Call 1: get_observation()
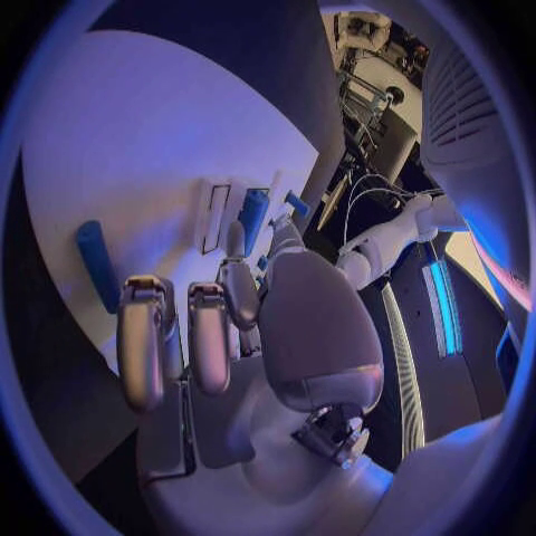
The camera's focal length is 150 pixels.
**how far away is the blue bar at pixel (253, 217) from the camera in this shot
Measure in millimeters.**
About 142 mm from the camera.

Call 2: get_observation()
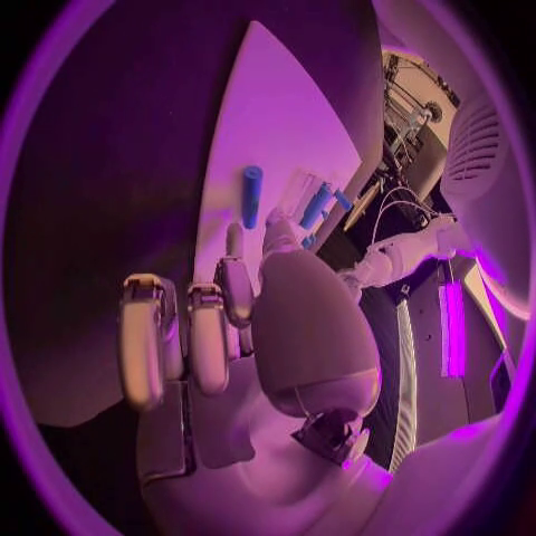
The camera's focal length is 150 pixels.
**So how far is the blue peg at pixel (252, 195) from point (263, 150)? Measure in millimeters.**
Approximately 32 mm.

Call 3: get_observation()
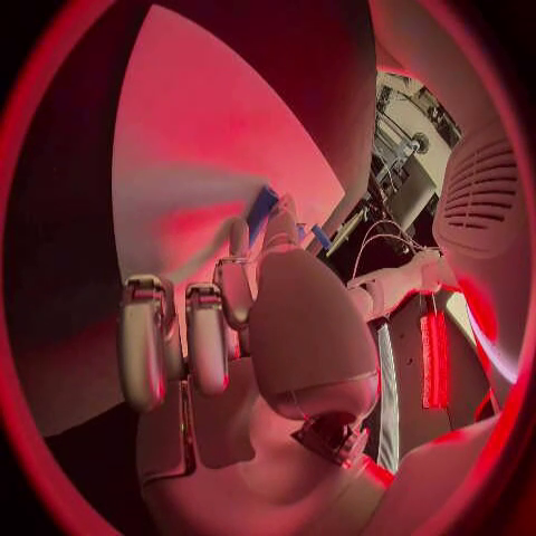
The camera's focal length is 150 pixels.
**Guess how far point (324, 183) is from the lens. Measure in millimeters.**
Maybe 188 mm.

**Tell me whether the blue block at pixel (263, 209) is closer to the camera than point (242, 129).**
no

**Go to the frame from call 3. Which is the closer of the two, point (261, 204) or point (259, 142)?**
Looks like point (259, 142).

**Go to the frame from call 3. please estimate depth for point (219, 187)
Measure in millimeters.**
87 mm.

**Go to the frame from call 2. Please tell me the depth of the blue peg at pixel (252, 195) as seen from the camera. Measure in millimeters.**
108 mm or so.

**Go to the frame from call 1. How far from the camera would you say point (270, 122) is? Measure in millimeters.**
Looks like 120 mm.

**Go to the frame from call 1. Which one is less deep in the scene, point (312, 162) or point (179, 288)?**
Point (179, 288) is the nearer one.

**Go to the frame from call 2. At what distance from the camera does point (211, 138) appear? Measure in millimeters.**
The camera is 75 mm from point (211, 138).

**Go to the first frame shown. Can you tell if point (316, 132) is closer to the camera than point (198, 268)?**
no

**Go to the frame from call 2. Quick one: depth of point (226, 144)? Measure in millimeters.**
Around 82 mm.

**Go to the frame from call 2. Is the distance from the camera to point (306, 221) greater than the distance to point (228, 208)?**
yes

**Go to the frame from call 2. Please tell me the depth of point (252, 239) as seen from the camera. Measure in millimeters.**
187 mm.

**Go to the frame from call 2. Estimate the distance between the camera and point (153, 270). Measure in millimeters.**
That's 107 mm.

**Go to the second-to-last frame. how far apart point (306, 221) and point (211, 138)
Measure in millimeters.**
About 166 mm, straight-line.

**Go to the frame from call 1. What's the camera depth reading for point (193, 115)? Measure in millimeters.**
It's roughly 66 mm from the lens.

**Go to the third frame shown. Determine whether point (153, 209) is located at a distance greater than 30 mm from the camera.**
yes

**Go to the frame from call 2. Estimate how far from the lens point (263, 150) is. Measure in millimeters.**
It's 104 mm away.

